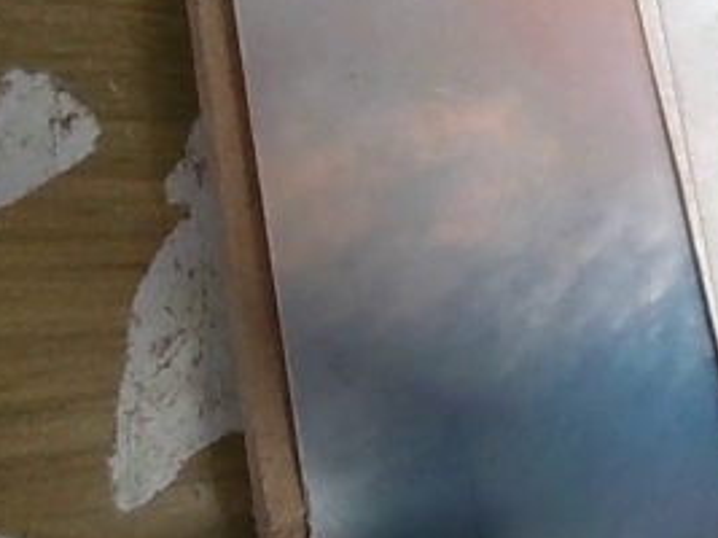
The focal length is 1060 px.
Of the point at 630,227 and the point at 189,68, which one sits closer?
the point at 189,68

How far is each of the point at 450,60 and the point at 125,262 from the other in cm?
3.5

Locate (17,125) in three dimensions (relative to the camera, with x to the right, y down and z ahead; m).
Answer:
(-0.025, -0.011, 0.084)

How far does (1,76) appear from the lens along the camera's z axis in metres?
0.083

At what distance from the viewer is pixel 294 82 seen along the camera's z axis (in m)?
0.092

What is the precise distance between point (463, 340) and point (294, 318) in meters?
0.018

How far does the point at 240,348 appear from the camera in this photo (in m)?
0.094

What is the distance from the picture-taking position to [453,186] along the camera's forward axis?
100 mm

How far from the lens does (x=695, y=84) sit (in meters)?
0.114

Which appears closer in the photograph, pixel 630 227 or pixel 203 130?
pixel 203 130

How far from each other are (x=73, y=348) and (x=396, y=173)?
0.104ft

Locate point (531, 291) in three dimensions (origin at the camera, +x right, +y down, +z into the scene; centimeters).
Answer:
(1.8, 0.2, 10.6)

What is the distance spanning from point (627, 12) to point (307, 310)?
4.6 centimetres

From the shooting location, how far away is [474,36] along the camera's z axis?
0.327 feet

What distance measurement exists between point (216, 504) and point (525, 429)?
0.033 metres

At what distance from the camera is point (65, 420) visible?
8.8cm

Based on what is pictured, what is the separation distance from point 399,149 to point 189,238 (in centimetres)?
2.0

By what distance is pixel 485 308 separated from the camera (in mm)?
104

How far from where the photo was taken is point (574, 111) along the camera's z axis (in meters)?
0.105

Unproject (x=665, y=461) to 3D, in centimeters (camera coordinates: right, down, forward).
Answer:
(3.6, 2.2, 11.9)
